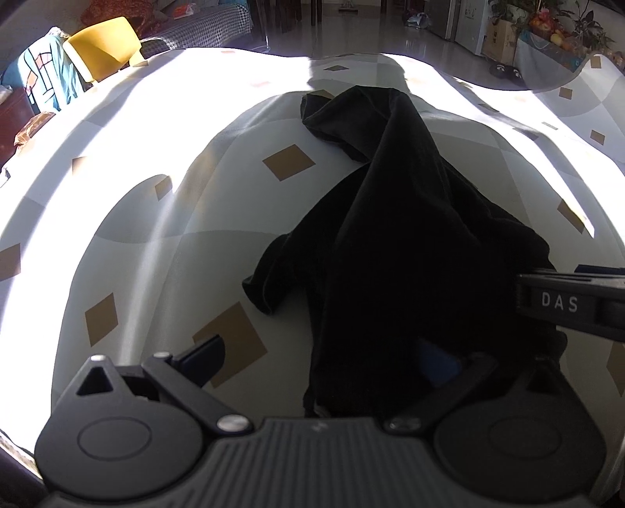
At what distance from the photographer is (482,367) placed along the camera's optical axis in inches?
3.21

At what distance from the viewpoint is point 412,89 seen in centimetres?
45.7

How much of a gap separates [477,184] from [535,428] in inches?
10.95

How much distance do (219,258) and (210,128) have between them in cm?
26.8

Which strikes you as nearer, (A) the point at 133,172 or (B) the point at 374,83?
(A) the point at 133,172

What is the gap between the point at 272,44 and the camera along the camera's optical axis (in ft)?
5.199

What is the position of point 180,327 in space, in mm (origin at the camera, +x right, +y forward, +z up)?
(-103, 195, -42)

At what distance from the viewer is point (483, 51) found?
152.2cm

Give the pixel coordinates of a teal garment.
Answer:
(47, 77)

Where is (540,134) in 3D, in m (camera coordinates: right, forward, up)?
(0.383, 0.354, 0.235)

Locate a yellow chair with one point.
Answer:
(106,42)

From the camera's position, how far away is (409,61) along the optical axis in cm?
58.4

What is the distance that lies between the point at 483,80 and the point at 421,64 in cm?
125.2

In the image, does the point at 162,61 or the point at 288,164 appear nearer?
the point at 288,164

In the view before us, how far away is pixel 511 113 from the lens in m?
0.479

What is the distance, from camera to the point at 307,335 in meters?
0.186

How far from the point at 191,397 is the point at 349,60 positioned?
0.714 m

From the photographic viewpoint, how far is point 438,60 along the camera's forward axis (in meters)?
1.610

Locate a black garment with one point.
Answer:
(391, 234)

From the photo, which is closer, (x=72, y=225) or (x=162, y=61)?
(x=72, y=225)
